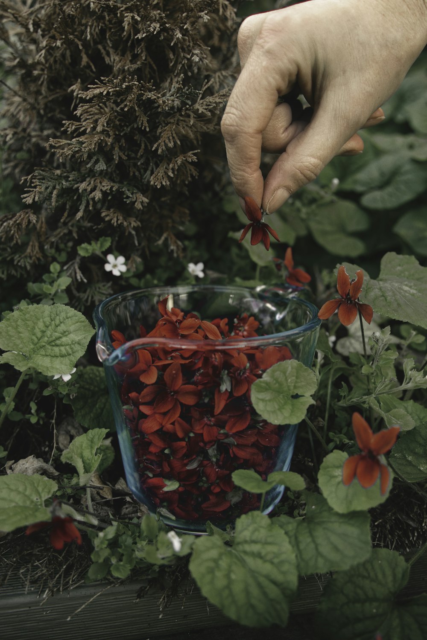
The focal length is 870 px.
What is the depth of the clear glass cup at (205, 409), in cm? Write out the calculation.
Opposite edges: (202, 286), (202, 534)
Physical size ≈ 12.7 cm
Size in pixels = 534 − 286 = 248 px
Depth = focal length × physical size / size in pixels = 870 × 12.7 / 248 = 44.6 cm
